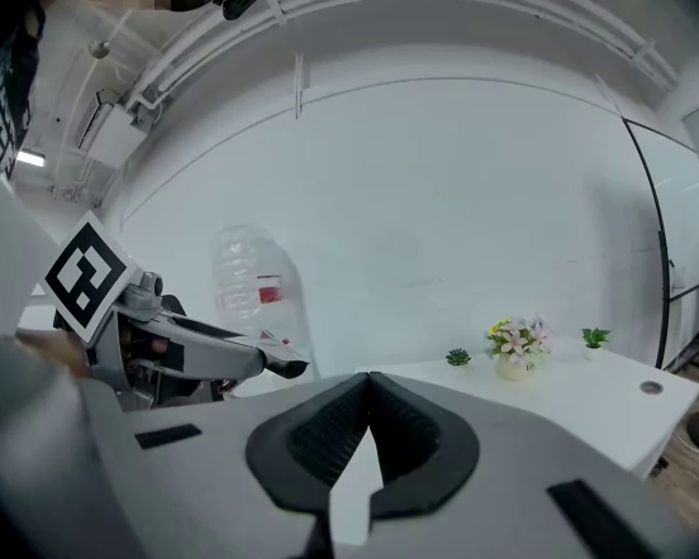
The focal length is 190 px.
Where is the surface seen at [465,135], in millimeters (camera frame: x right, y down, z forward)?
(519, -671, 665)

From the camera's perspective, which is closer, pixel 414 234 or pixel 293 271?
pixel 414 234

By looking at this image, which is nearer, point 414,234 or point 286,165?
point 414,234

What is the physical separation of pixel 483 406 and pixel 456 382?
0.564 m

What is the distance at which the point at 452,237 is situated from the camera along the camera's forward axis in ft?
2.262

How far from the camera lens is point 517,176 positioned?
0.606 meters

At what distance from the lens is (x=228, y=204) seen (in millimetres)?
988

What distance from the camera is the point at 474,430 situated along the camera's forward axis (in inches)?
1.82

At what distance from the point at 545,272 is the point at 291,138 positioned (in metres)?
1.399

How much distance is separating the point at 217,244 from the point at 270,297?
28.4 cm

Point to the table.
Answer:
(557, 399)

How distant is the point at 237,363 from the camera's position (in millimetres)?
132

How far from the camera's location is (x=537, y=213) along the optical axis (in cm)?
58.5

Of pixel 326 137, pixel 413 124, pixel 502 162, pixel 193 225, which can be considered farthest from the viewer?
pixel 193 225

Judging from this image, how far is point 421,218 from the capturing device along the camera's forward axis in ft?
2.370

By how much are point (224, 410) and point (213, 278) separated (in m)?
0.747

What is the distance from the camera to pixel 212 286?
0.649 metres

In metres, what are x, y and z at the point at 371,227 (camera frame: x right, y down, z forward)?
(0.090, -0.219, 0.773)
